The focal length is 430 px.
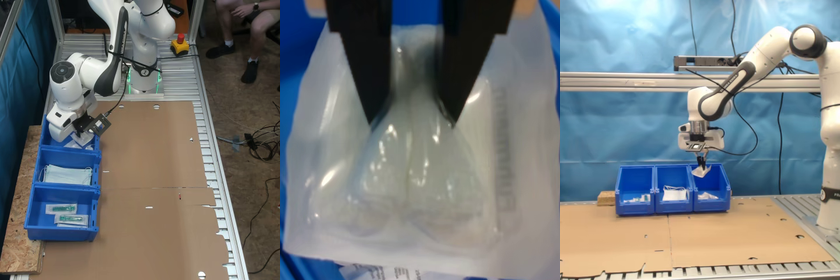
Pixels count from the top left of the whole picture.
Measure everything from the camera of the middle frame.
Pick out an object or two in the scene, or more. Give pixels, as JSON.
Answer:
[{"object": "white packet", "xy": [423, 192]}]

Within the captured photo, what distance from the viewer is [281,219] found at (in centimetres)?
13.9

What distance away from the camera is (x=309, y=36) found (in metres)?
0.285

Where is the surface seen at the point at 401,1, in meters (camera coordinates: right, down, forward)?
(-0.012, -0.089, 0.276)

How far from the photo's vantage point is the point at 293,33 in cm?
27.4

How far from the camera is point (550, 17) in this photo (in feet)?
0.644

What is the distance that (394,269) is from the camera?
215mm

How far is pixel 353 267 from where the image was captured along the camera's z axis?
0.216 meters

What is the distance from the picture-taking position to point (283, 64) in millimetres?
288

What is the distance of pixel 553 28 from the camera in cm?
19.7

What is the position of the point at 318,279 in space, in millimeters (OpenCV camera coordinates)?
(-32, 44, 136)
